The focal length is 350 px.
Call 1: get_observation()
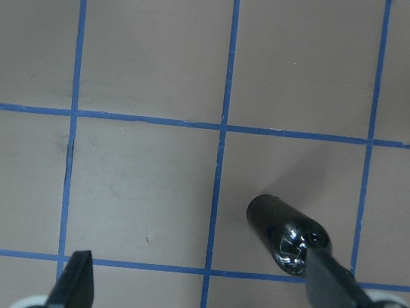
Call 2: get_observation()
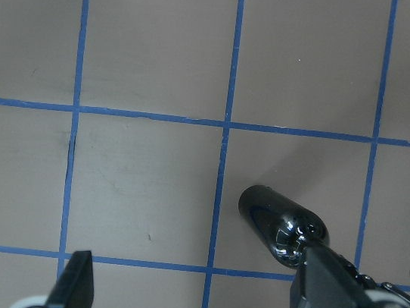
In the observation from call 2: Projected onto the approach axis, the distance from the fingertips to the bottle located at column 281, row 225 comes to 0.248 metres.
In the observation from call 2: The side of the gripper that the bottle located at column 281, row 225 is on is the right.
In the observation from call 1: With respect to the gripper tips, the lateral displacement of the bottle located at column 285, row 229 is 0.126 metres to the right.
